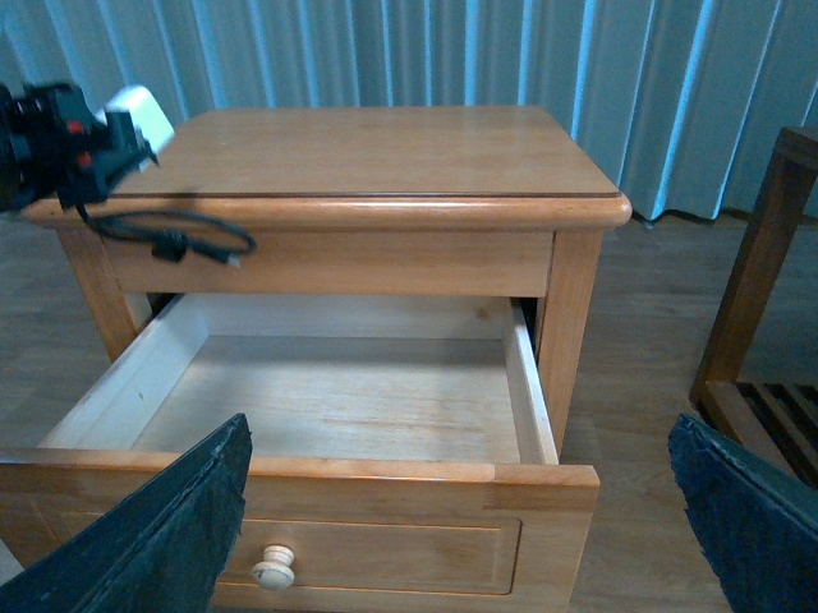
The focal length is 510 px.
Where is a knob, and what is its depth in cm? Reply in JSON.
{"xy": [274, 575], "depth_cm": 29.4}
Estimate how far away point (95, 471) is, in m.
0.28
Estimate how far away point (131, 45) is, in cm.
157.1
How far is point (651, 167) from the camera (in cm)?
162.8
